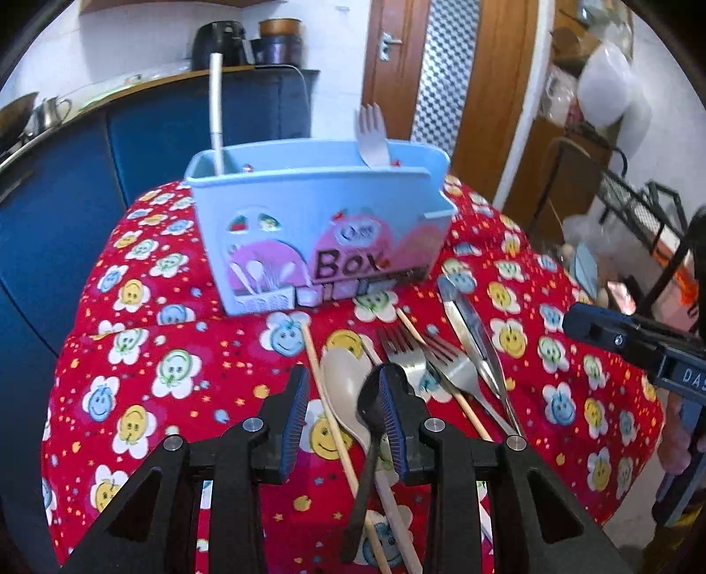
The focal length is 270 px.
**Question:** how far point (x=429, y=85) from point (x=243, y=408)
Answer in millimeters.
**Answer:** 1562 mm.

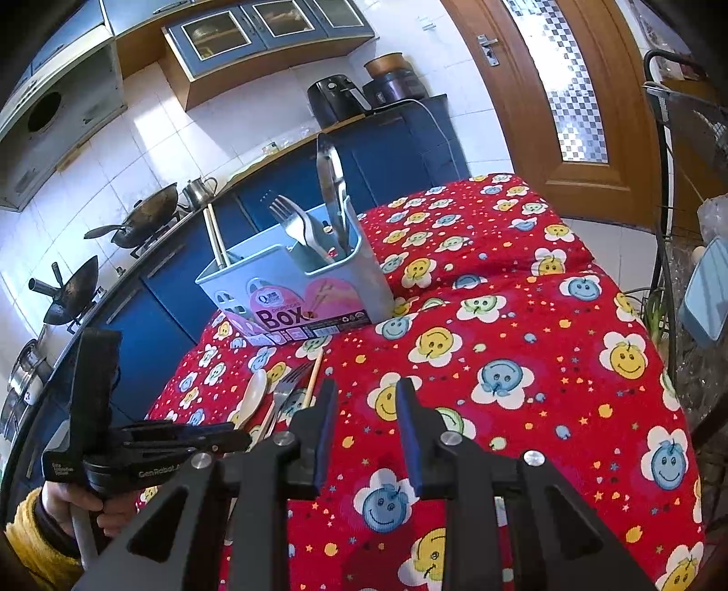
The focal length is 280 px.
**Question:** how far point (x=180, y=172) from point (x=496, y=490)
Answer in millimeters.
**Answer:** 1438 mm.

